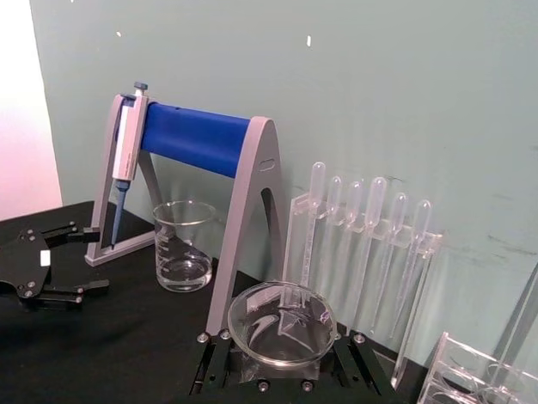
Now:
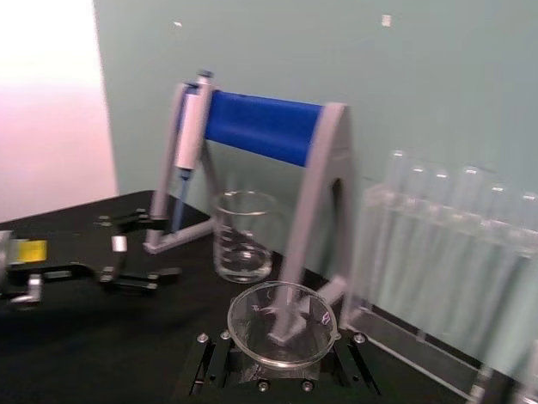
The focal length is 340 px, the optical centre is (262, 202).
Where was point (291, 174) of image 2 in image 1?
[228, 185]
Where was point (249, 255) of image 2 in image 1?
[192, 264]
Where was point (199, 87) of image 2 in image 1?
[135, 99]
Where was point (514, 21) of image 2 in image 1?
[410, 51]
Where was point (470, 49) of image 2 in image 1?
[378, 72]
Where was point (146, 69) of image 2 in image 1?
[88, 79]
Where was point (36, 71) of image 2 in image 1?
out of view
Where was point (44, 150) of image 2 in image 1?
out of view
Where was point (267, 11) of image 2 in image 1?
[204, 28]
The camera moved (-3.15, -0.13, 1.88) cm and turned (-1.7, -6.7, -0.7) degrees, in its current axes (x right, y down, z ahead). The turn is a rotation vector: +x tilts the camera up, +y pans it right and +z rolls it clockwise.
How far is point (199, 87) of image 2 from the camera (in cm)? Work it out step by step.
Match in image 1: (135, 99)
Lens distortion: small
With the camera's turn undone = (135, 99) rotated by (1.7, 6.7, 0.7) degrees = (179, 90)
Shift in x = 179 − 199 = -20 px
Pixels from centre = 179 − 262 = -83 px
Depth = (focal length × move right − pixels from centre × move ahead) / shift = (340 × (-3.15) − (-83) × 1.88) / (-20) = (-1071 − (-156.04)) / (-20) = -914.96 / (-20) = 45.7 cm
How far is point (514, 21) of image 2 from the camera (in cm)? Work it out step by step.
Match in image 1: (410, 51)
Lens distortion: small
With the camera's turn undone = (410, 51) rotated by (1.7, 6.7, 0.7) degrees = (465, 31)
Shift in x = 465 − 514 = -49 px
Pixels from centre = 465 − 262 = 203 px
Depth = (focal length × move right − pixels from centre × move ahead) / shift = (340 × (-3.15) − 203 × 1.88) / (-49) = (-1071 − 381.64) / (-49) = -1452.64 / (-49) = 29.6 cm
